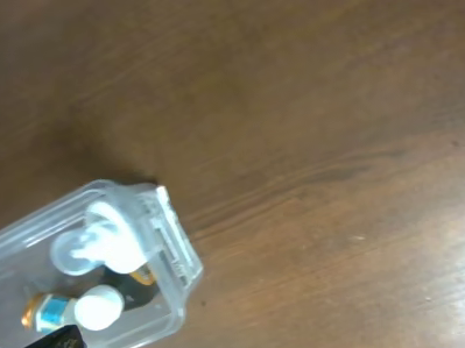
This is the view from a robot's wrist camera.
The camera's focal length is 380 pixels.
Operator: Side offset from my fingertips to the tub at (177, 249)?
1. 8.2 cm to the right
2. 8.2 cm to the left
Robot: 2.
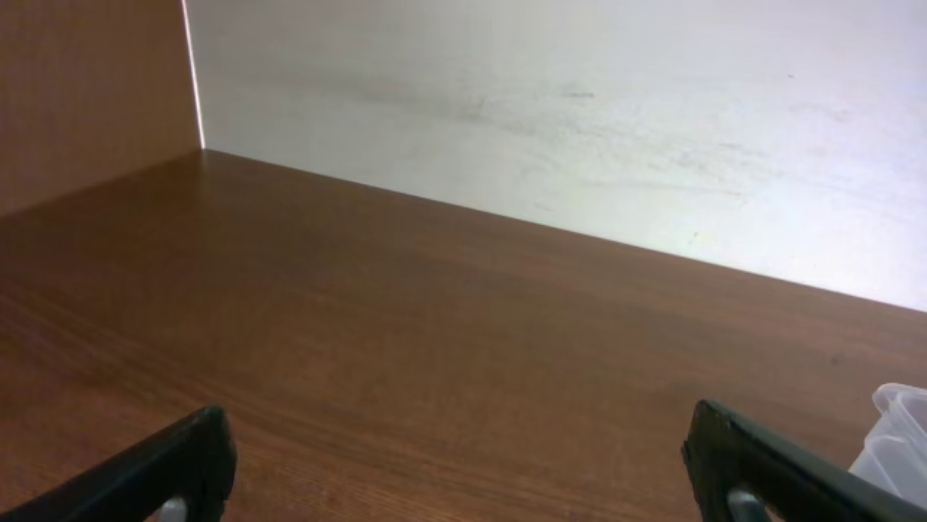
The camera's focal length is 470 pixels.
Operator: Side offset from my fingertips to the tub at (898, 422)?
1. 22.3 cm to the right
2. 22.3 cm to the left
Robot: 1.
